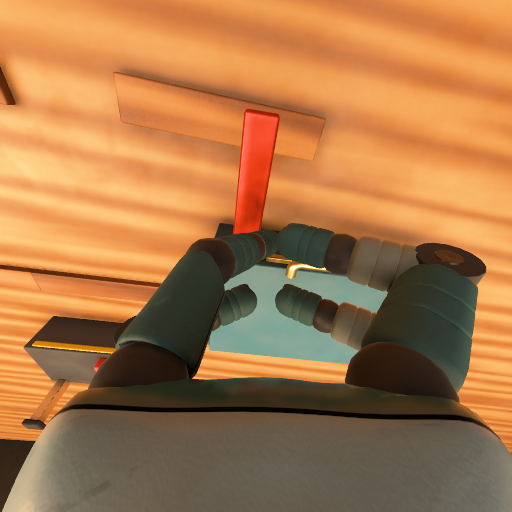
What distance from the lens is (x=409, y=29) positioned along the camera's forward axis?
136mm

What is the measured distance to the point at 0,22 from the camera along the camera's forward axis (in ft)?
0.452

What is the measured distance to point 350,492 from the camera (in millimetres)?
24

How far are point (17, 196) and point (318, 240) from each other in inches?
11.19

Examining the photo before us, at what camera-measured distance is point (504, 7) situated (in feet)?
0.424

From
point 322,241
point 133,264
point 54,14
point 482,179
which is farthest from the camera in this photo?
point 133,264

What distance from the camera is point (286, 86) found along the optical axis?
153 mm

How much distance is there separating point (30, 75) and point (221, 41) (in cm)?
13.8

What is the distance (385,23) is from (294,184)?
11.0 centimetres

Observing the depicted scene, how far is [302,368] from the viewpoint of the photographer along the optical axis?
382mm

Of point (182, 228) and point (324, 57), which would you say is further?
point (182, 228)

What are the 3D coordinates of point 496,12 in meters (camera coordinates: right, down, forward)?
(0.145, -0.147, 0.131)

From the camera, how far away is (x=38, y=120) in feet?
0.554

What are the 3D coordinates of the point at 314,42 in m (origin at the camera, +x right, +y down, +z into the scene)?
(0.038, -0.138, 0.140)

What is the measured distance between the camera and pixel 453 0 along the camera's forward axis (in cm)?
12.8

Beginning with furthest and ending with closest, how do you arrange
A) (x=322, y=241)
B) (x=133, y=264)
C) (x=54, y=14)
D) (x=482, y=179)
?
(x=133, y=264), (x=482, y=179), (x=54, y=14), (x=322, y=241)

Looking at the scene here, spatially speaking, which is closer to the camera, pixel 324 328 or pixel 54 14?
pixel 324 328

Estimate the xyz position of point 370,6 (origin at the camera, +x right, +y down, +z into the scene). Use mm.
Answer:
(69, -150, 130)

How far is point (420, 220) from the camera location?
0.211m

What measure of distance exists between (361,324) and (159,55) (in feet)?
0.669

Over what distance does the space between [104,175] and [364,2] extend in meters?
0.224

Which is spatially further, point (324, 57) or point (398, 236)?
point (398, 236)

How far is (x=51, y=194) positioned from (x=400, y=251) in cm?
28.0
